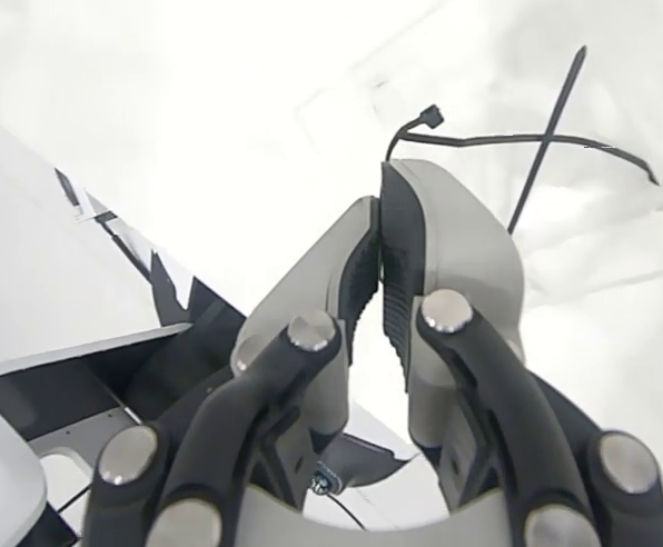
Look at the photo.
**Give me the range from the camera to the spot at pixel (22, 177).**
The camera is 189.2 cm from the spot at pixel (22, 177).

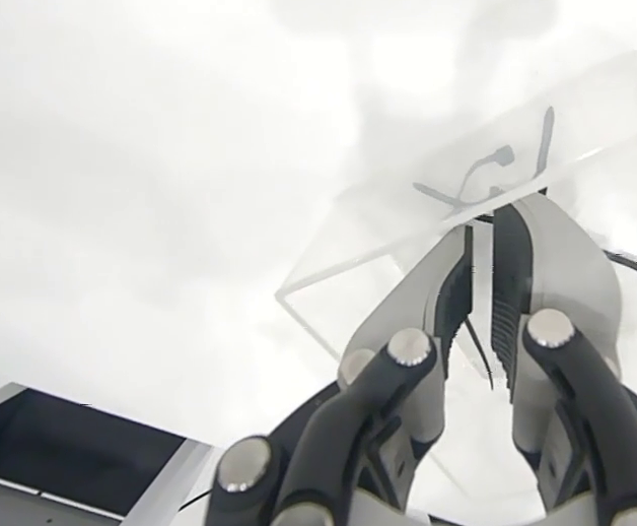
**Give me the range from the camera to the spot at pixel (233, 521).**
The camera is 7.5 cm from the spot at pixel (233, 521).

